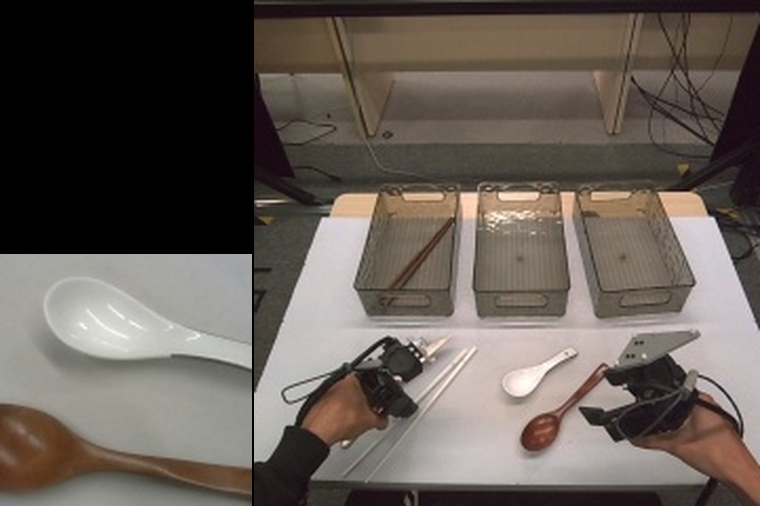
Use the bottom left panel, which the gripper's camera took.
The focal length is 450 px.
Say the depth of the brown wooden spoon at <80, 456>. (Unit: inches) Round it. 8 in.
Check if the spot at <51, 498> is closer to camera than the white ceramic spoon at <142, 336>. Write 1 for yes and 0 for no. 1
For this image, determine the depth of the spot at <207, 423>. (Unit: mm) It's 215 mm away.
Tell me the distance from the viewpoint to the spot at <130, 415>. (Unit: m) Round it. I'd estimate 0.22 m.
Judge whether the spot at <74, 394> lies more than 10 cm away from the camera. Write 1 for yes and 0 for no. 1
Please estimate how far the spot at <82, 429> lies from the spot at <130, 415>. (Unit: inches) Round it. ~1 in
